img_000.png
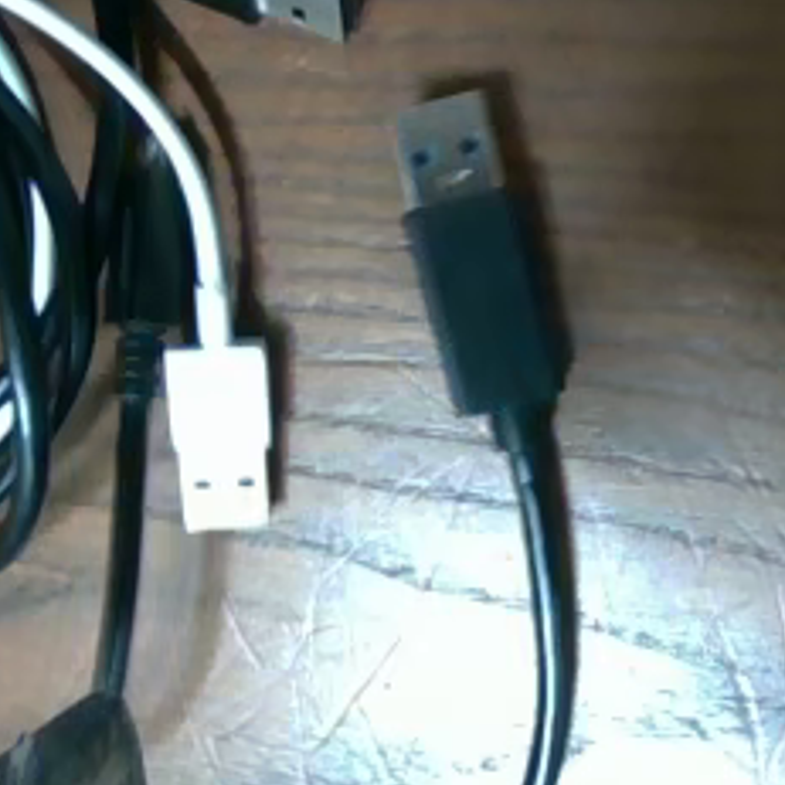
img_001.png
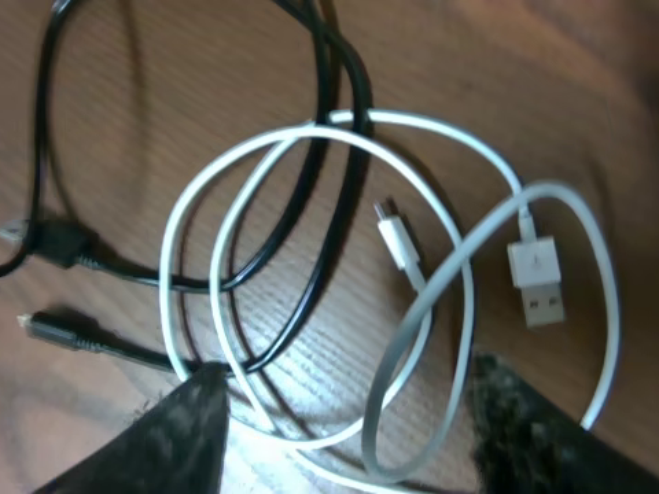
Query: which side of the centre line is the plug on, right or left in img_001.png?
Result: right
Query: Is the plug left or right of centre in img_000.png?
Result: left
